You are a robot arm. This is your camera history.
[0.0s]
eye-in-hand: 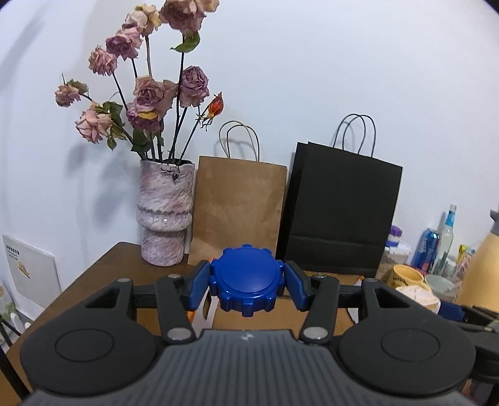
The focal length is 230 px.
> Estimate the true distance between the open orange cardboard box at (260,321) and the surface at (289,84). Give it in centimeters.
Around 53.6 centimeters.
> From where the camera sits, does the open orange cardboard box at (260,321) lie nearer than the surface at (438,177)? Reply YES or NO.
YES.
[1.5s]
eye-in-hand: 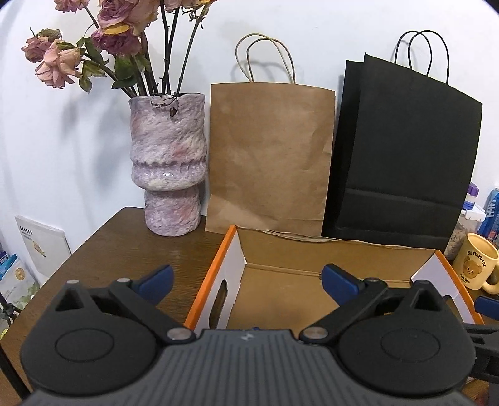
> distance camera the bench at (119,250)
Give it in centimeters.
Around 34.8 centimeters.
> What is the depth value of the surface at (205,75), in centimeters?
Around 37.1 centimeters.
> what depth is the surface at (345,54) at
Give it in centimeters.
Around 31.9 centimeters.
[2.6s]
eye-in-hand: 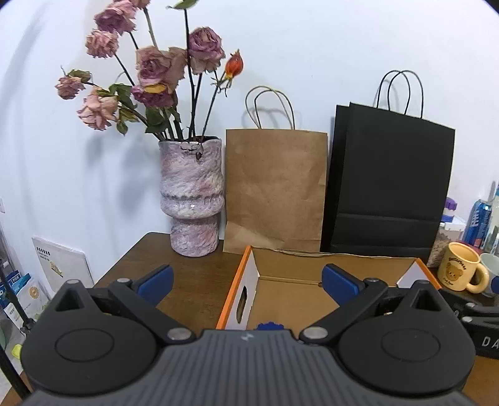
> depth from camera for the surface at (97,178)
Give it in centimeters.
Around 57.8 centimeters.
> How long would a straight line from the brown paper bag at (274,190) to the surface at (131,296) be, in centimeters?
Around 39.4 centimeters.
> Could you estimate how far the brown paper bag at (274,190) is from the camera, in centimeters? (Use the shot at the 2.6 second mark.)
Around 45.3 centimeters.
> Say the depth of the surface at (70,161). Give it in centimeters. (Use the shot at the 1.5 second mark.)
Around 48.8 centimeters.
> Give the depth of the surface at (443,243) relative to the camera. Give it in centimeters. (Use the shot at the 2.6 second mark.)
Around 39.3 centimeters.
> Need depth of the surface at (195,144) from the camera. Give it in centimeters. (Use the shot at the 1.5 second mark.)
Around 34.1 centimeters.
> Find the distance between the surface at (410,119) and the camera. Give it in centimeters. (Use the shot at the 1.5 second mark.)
Around 25.7 centimeters.
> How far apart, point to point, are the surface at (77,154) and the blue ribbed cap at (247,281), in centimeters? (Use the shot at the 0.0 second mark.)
Around 69.4 centimeters.
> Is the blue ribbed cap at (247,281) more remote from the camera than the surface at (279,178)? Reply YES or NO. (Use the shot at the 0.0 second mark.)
NO.
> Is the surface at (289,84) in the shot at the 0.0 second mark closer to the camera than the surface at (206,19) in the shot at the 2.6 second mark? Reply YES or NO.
NO.
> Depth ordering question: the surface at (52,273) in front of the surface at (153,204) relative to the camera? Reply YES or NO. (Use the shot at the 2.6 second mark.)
NO.
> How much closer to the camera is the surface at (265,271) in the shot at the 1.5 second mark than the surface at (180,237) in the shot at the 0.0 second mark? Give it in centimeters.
19.3 centimeters.
